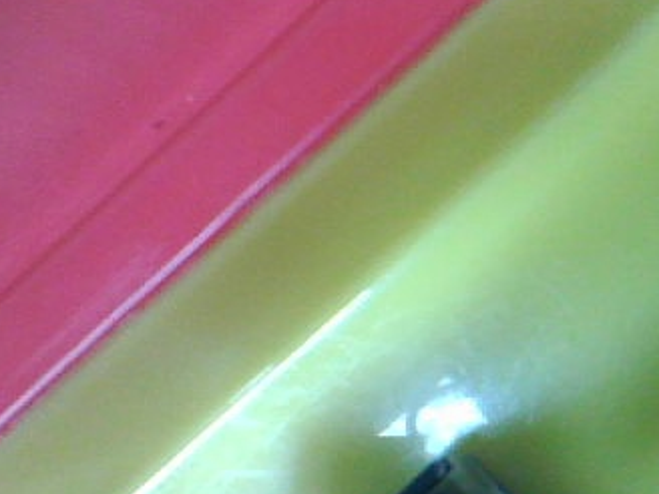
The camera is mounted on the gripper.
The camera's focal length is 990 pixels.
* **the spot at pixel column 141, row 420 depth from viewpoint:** 151 millimeters
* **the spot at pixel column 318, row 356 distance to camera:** 156 millimeters
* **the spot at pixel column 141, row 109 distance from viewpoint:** 169 millimeters
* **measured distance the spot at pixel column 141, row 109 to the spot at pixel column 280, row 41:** 43 millimeters
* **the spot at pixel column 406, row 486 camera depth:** 150 millimeters
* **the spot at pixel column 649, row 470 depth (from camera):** 143 millimeters
